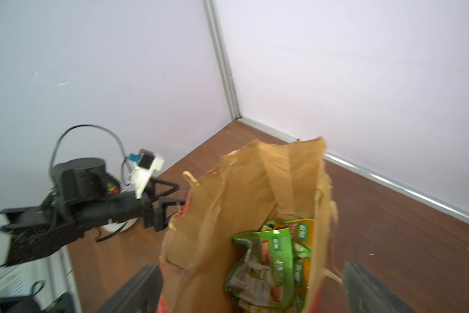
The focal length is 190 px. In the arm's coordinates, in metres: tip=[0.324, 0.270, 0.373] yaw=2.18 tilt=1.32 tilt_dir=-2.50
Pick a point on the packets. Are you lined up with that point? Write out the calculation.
Packets: at (266, 263)
Where the gripper would land if it went straight down: below the image
Error right in the image: about 0.005 m
Error up in the image: about 0.124 m
Image right, in the arm's axes = (cos(yaw), sin(yaw)) = (cos(2.18), sin(2.18)) = (-0.572, 0.820)
Image up, in the arm's axes = (-sin(yaw), cos(yaw)) = (-0.820, -0.572)
Move = error right * image right + error up * image up = 0.005 * (-0.572, 0.820) + 0.124 * (-0.820, -0.572) = (-0.105, -0.067) m
Target = tip + move = (0.324, 0.270) + (-0.105, -0.067) = (0.219, 0.203) m
Length of the move = sqrt((-0.105)^2 + (-0.067)^2) = 0.125 m
Lined up (within 0.02 m)? 0.125 >= 0.02, so no
